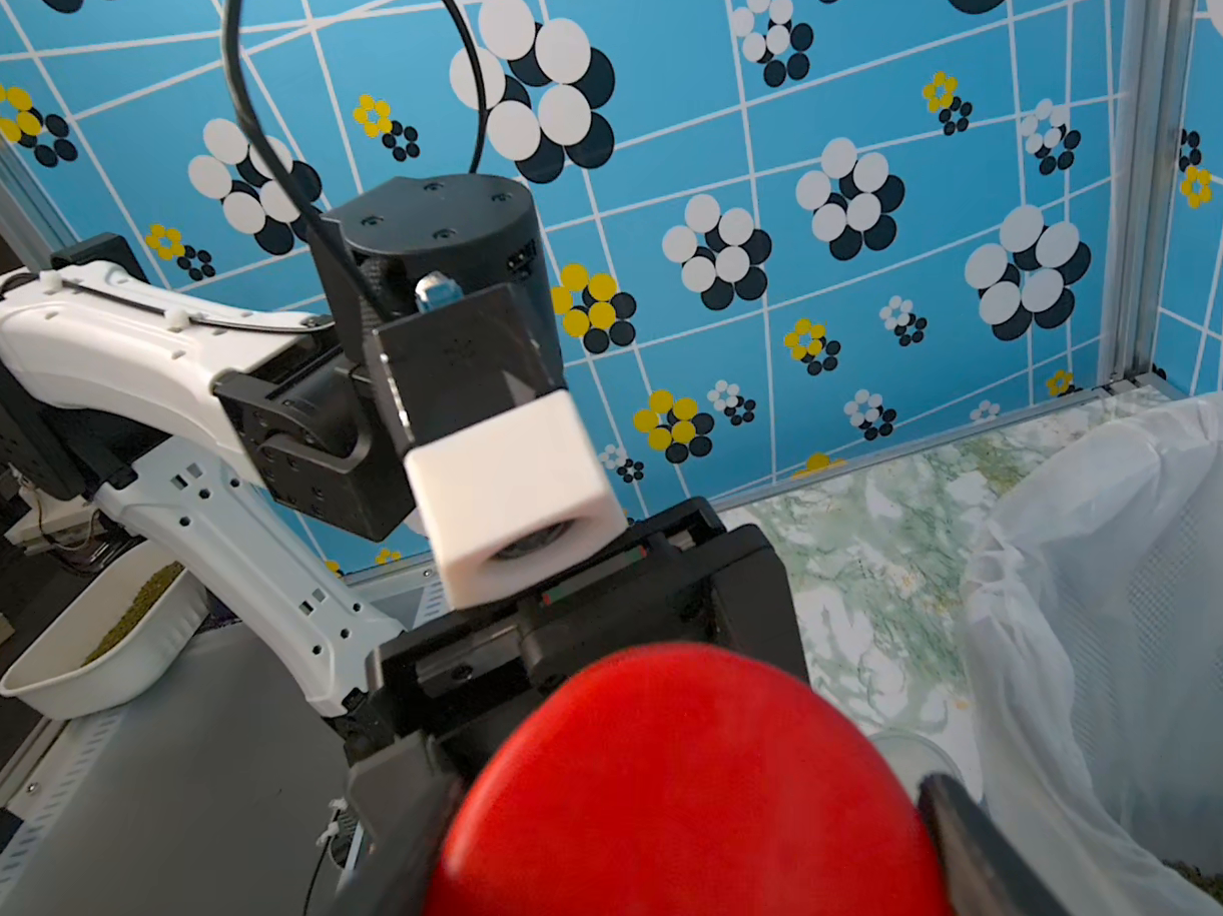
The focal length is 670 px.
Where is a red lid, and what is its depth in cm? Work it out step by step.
Pixel: (689, 873)
Opposite edges: (444, 845), (931, 845)
Size in the image = 931 - 444 = 487 px
Actual size ~ 5.5 cm
Distance from the camera = focal length * actual size / size in the image = 670 * 5.5 / 487 = 7.6 cm
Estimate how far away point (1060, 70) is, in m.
0.622
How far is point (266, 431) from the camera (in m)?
0.267
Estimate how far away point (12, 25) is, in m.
0.526
